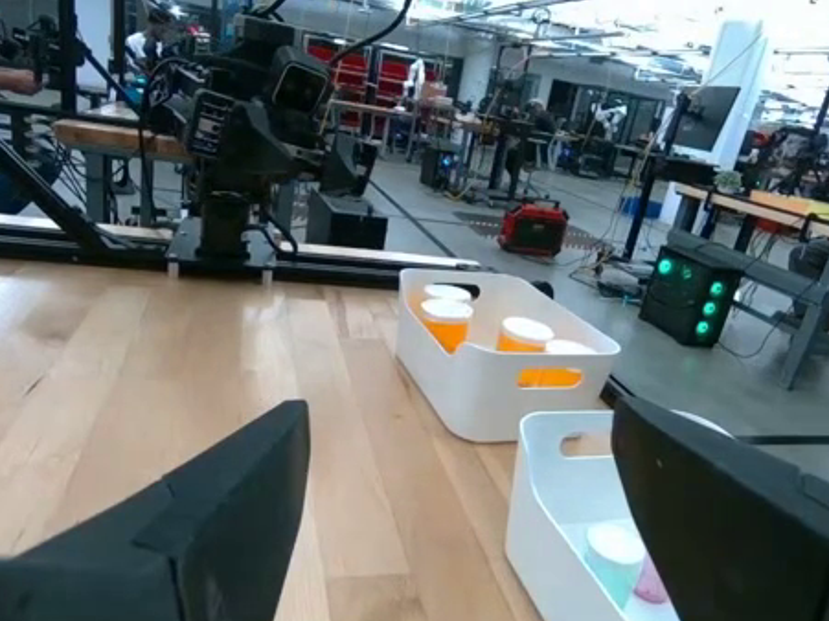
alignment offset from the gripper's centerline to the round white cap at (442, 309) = 0.01m to the right and 0.12m down.
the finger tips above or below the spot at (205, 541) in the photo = Above.
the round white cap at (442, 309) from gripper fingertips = 0.44m.
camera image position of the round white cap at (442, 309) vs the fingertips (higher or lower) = Higher.
